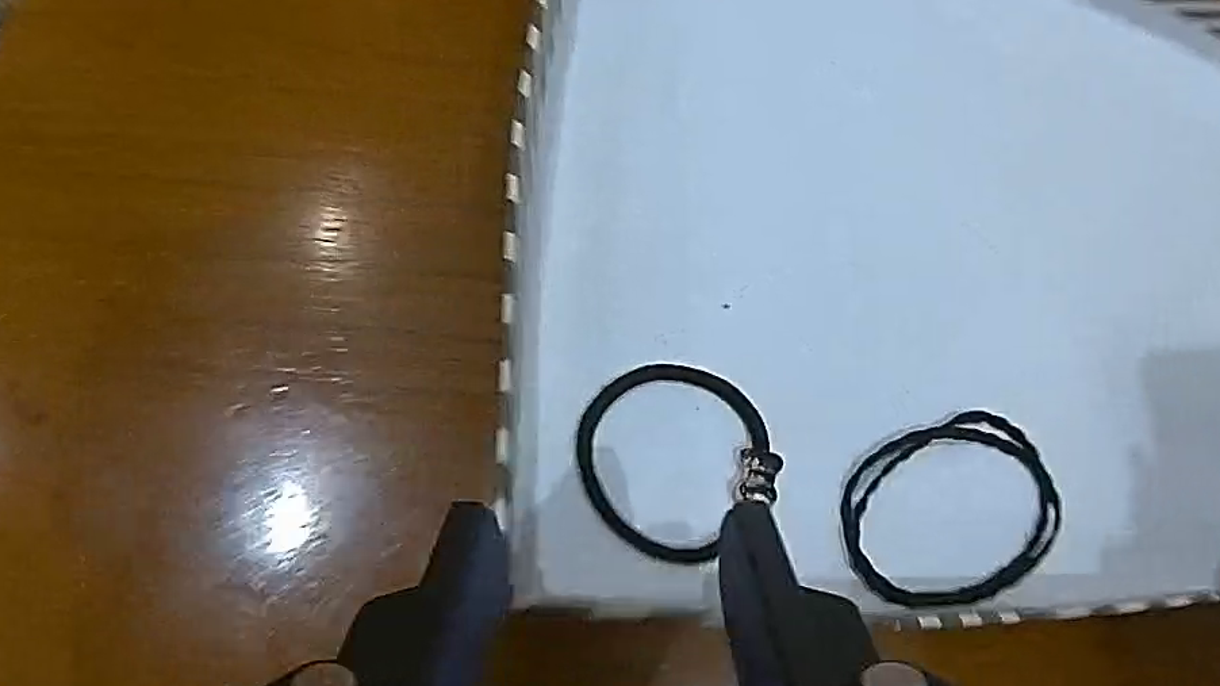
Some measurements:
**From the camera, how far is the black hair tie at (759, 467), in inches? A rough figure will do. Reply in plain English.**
From the lens, the black hair tie at (759, 467) is about 7 inches away.

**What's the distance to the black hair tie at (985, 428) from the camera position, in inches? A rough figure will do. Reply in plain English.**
Along the camera's viewing axis, the black hair tie at (985, 428) is 8 inches out.

